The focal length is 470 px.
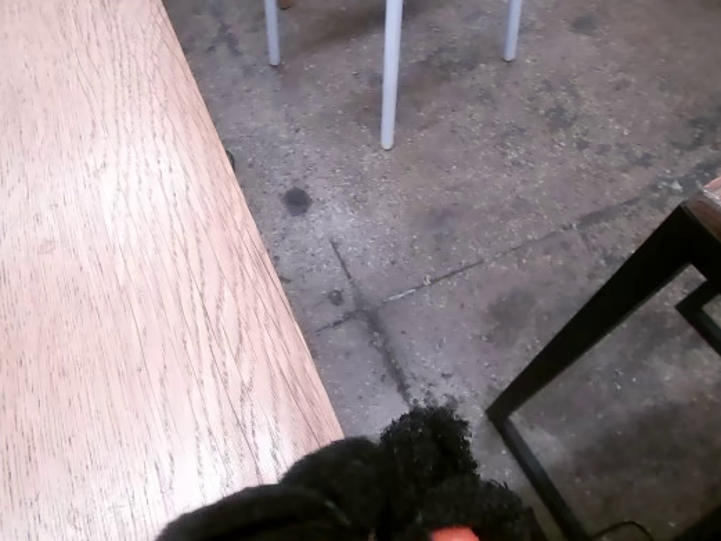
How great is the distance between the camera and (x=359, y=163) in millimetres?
839

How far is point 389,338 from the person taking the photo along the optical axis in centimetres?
73.5

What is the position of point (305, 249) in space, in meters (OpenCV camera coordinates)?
(-0.094, -0.035, 0.792)

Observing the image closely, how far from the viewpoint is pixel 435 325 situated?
2.422 feet

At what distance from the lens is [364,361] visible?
0.72 m

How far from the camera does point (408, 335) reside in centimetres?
73.5

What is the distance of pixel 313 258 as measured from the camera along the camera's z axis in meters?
0.79

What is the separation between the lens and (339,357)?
726 millimetres

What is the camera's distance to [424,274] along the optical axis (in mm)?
768

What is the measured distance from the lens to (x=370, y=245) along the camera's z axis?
2.589 feet
